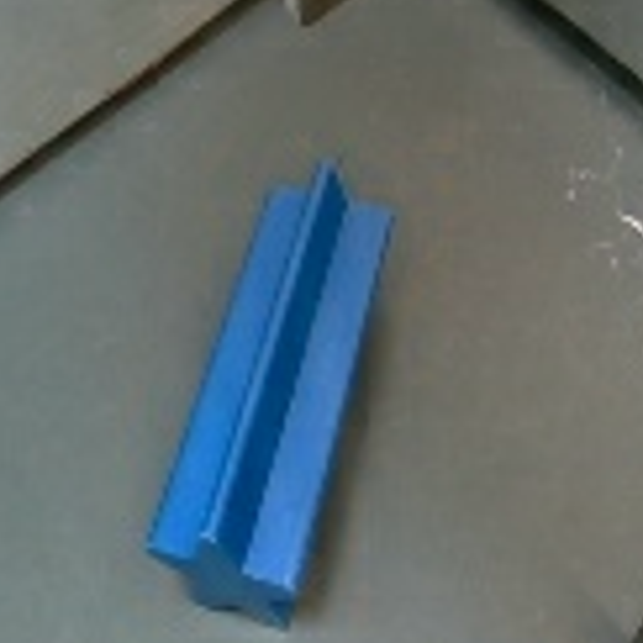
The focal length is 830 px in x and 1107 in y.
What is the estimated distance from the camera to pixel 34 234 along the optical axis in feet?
1.051

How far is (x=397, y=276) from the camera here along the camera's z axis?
0.292 metres

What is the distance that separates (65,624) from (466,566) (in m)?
0.117

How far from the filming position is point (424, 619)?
237 millimetres

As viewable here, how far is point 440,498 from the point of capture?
0.829 feet

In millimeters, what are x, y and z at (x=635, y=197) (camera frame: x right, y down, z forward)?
(117, -35, 295)

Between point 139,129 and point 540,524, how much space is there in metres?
0.196

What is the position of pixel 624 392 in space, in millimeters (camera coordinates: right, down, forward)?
(99, 18, 260)

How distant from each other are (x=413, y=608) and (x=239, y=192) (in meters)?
0.140

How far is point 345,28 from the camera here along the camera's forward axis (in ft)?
1.160

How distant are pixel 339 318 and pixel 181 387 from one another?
0.202ft

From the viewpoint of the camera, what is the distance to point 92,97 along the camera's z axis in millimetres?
337

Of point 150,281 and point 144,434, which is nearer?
point 144,434

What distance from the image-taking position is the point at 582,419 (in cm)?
25.8

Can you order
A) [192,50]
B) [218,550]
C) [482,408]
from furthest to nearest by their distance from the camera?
1. [192,50]
2. [482,408]
3. [218,550]

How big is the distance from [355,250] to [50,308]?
114 mm

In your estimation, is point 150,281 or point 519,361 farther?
point 150,281

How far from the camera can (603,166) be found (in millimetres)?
304

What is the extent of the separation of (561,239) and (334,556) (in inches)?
4.68

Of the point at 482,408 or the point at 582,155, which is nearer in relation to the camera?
the point at 482,408

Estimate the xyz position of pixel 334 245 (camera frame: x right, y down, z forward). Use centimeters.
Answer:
(0.5, -1.8, 26.5)

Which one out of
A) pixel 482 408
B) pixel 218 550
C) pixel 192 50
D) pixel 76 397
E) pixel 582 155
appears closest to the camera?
pixel 218 550

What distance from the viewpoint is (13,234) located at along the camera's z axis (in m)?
0.322
